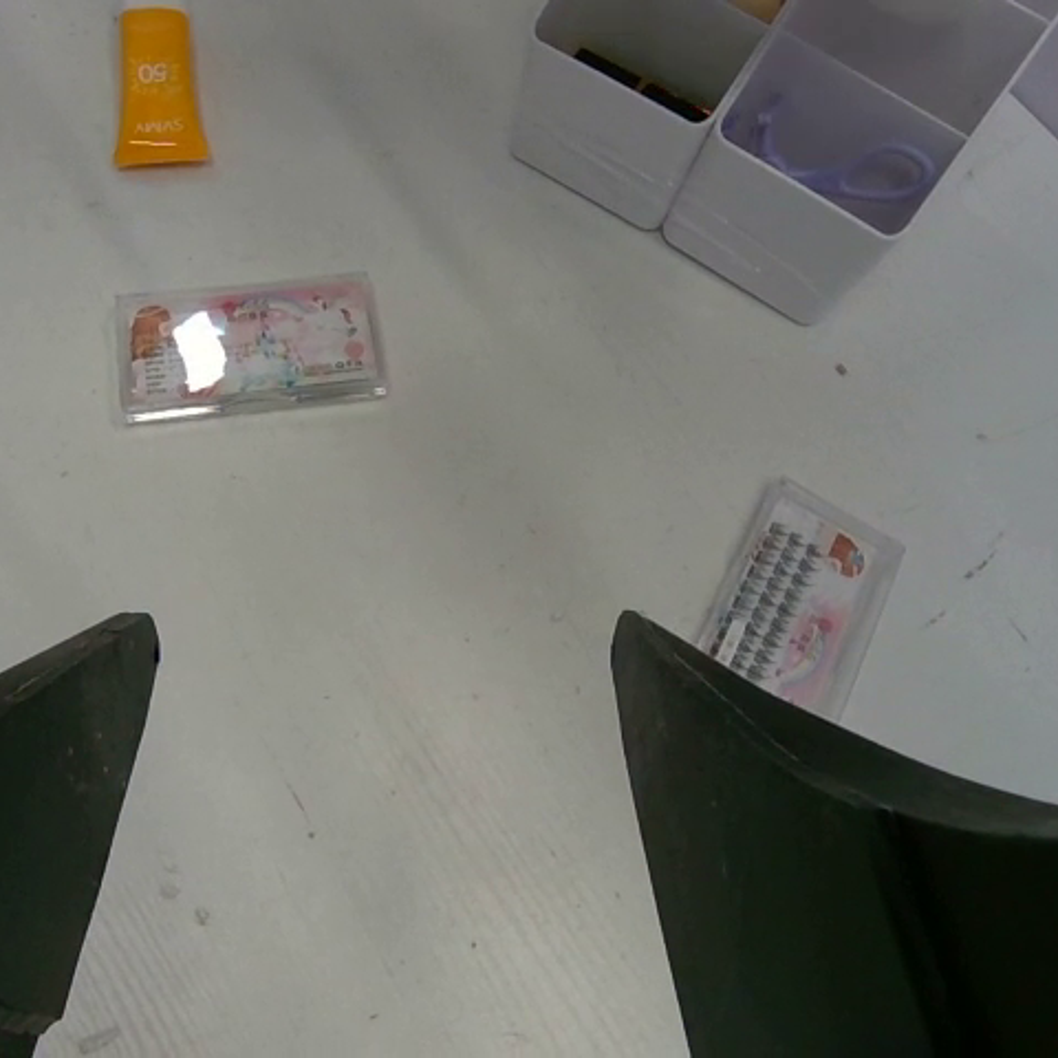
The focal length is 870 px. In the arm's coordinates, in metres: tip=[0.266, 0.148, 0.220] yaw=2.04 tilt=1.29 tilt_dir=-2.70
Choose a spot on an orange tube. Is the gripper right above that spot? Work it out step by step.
Orange tube: at (162, 131)
Going straight down, the gripper lands at: (351, 787)
Gap right in the image ≈ -0.107 m
Gap up in the image ≈ 0.310 m
Image right, in the arm's axes = (cos(yaw), sin(yaw)) = (cos(2.04), sin(2.04)) = (-0.452, 0.892)
Image up, in the arm's axes = (-sin(yaw), cos(yaw)) = (-0.892, -0.452)
Move = gap right × image right + gap up × image up = -0.107 × (-0.452, 0.892) + 0.310 × (-0.892, -0.452) = (-0.228, -0.236) m
New position = tip + move = (0.266, 0.148) + (-0.228, -0.236) = (0.038, -0.088) m
Length of the move = √((-0.228)² + (-0.236)²) = 0.328 m
Lined up (within 0.02 m)? 0.328 ≥ 0.02, so no
